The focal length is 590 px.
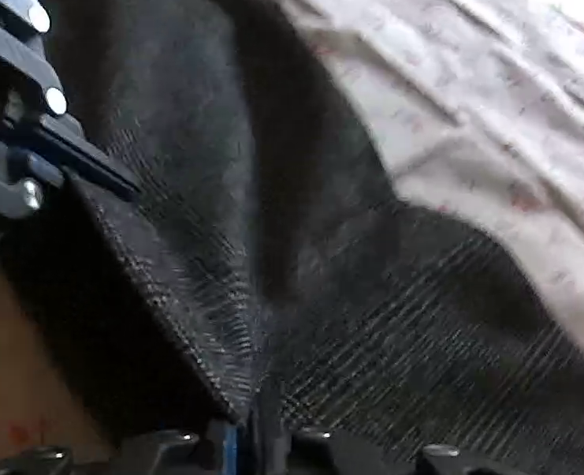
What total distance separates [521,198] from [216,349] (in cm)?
21.9

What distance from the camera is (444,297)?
0.19 meters

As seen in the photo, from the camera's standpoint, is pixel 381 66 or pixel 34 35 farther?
pixel 381 66

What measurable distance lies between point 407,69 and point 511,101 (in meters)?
0.09

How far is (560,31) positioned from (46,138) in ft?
1.92

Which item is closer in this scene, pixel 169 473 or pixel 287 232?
pixel 169 473

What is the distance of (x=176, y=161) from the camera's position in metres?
0.18

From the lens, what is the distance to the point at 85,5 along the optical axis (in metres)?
0.24

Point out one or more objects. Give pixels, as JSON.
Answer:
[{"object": "black pants", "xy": [247, 117]}]

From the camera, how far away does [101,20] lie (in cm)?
22.6

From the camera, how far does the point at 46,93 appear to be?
0.458 feet

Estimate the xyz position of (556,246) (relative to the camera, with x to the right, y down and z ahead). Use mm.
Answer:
(140, 3, 286)

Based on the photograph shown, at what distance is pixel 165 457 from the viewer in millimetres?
88

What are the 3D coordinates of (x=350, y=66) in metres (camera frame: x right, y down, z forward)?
(0.036, -0.102, 0.337)

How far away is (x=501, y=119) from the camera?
0.37 m

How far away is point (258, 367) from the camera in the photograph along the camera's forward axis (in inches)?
5.88

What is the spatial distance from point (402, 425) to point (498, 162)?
205 mm

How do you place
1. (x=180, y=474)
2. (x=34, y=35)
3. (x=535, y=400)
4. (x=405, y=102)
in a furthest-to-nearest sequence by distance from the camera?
(x=405, y=102), (x=535, y=400), (x=34, y=35), (x=180, y=474)
